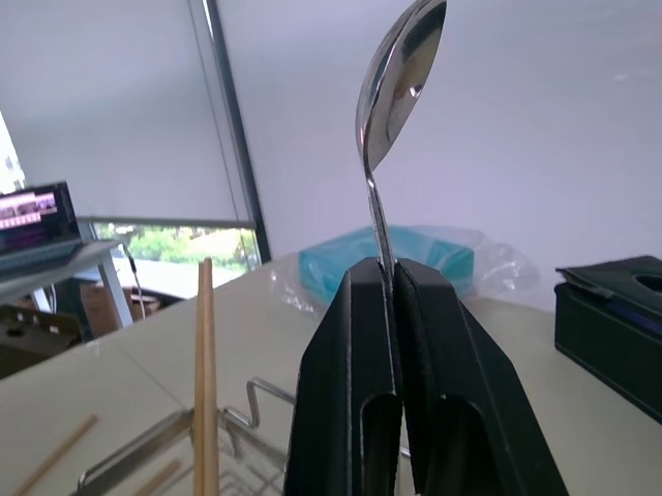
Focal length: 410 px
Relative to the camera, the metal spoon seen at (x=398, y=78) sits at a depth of 9.9 centimetres.
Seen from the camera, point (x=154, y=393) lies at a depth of 47.0 centimetres.
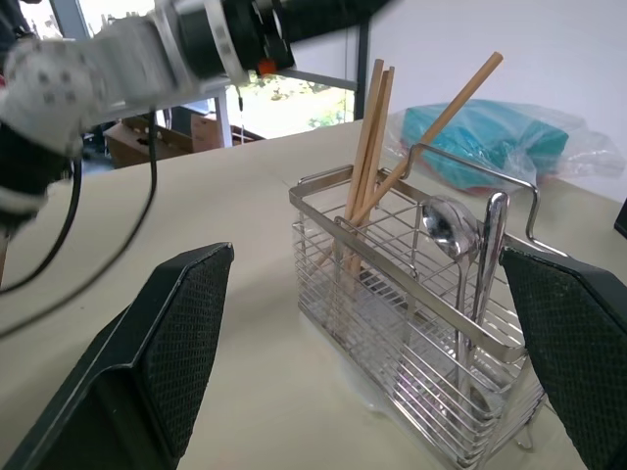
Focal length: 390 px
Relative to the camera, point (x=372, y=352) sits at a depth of 30.0 centimetres.
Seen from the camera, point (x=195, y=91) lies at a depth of 25.8 centimetres.
